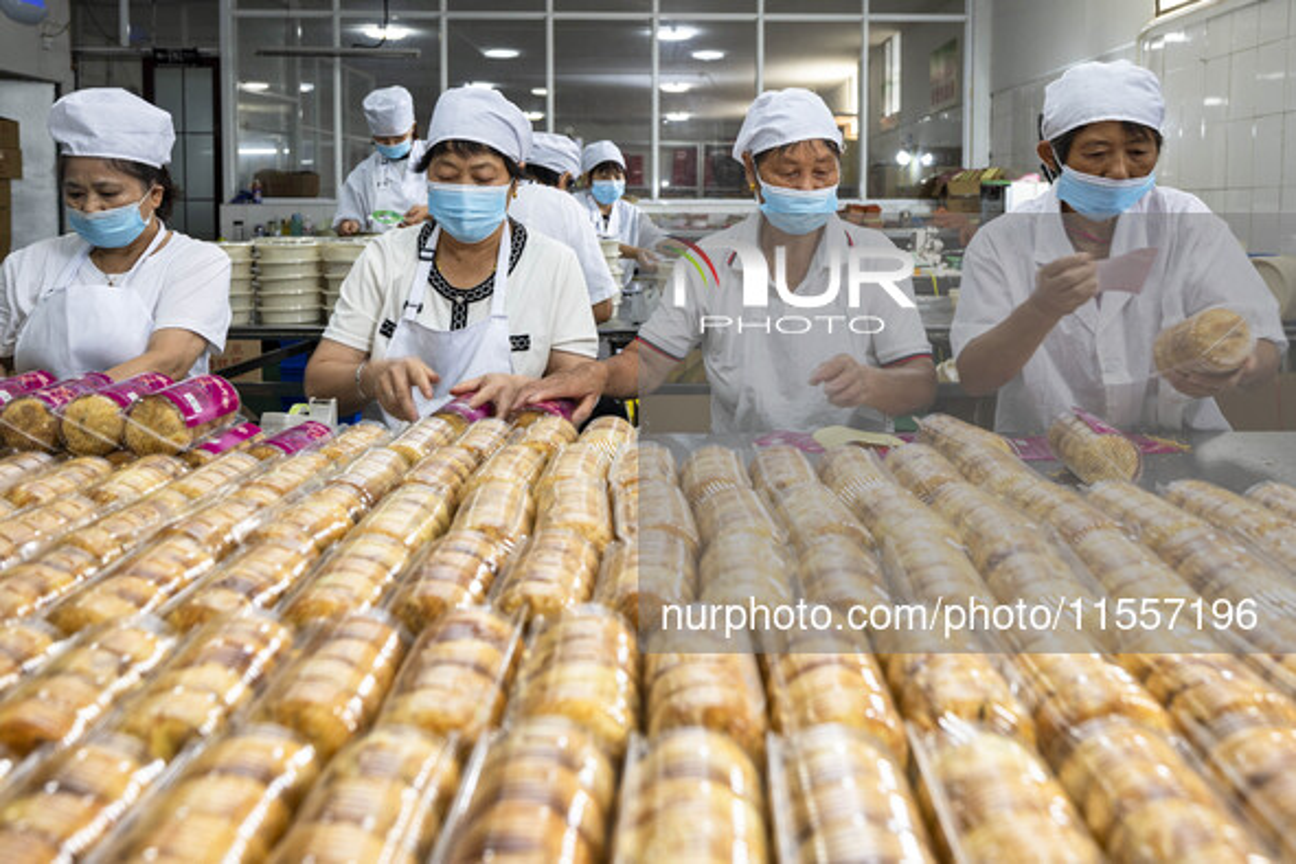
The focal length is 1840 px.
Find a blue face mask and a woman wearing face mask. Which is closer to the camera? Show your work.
Blue face mask: pixel (1101, 194), depth ~ 311.6 cm
Woman wearing face mask: pixel (781, 330), depth ~ 254.8 cm
Compare the depths: 254.8 < 311.6
Closer: woman wearing face mask
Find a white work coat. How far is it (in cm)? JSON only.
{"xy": [1112, 319], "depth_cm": 256.2}
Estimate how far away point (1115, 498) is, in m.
2.608
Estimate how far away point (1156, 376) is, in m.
2.604
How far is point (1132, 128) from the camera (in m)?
3.338
